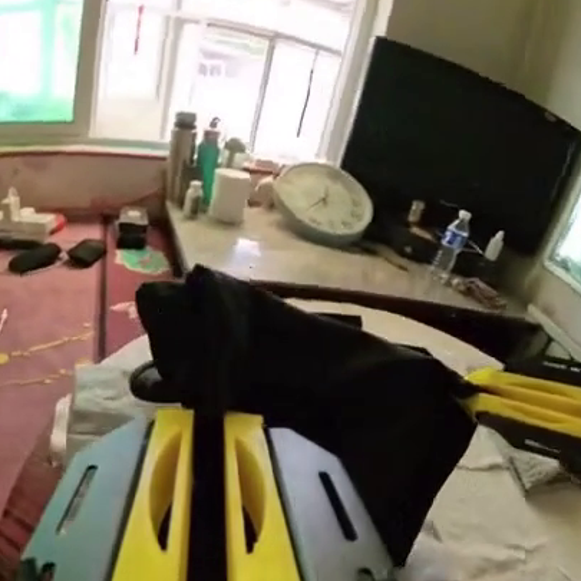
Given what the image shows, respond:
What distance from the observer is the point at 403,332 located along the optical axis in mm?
997

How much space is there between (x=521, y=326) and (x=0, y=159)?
1.891m

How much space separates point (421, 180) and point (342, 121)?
1.237ft

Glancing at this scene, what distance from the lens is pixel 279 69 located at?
1.519 meters

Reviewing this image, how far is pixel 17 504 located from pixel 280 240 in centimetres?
99.7

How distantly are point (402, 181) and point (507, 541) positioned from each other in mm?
1261

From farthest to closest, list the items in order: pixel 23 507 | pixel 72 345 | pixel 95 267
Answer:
pixel 95 267, pixel 72 345, pixel 23 507

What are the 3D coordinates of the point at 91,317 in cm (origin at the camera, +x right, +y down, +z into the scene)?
(-42.7, 4.2, 81.0)

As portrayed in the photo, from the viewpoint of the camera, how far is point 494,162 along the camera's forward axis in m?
1.486

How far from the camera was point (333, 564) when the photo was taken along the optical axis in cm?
6.8

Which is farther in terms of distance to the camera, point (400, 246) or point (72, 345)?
point (400, 246)

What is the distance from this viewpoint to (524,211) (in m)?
1.556

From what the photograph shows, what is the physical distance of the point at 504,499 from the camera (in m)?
0.588

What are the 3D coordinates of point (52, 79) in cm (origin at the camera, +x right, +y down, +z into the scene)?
(-75.6, -79.3, 119.6)

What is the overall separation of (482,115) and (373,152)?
1.471ft

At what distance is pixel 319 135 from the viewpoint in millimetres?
1684

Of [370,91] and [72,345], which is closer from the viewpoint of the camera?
[72,345]

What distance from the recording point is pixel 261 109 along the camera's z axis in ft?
5.089

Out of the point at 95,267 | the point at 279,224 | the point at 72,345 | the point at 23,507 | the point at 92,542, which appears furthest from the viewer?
the point at 279,224

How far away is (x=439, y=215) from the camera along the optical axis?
1.549m

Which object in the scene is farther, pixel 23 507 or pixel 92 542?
pixel 23 507

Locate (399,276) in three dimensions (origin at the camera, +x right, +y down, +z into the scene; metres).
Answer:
(0.334, -0.054, 1.258)

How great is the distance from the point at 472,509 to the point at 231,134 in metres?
1.452
